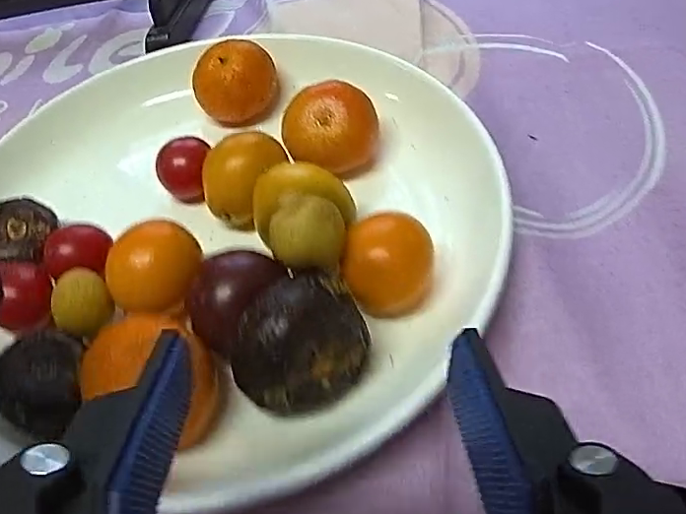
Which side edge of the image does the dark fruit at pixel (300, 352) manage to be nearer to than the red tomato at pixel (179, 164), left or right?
Right
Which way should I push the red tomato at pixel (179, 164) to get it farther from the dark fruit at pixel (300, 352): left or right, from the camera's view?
Left
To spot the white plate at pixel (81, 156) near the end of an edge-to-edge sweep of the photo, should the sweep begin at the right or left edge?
Right
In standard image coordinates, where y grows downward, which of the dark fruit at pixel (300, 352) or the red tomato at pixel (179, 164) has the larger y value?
The dark fruit
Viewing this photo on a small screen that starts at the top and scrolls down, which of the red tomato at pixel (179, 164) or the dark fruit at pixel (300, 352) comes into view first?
The red tomato
